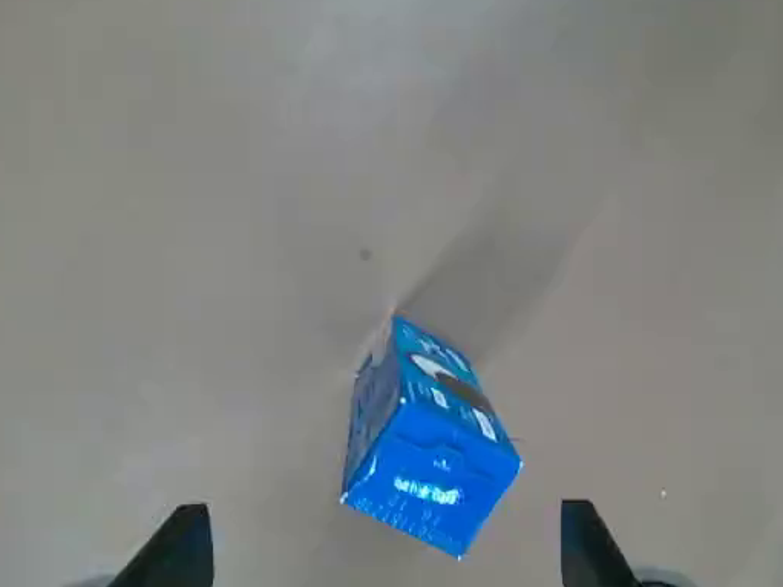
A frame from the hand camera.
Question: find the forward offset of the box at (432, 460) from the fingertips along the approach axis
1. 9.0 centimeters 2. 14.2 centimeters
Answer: 1

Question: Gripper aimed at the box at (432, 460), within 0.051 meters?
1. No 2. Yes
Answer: 2

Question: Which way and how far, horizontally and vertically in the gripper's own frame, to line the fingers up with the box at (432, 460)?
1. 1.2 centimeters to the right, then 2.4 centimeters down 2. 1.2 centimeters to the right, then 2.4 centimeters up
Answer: 1

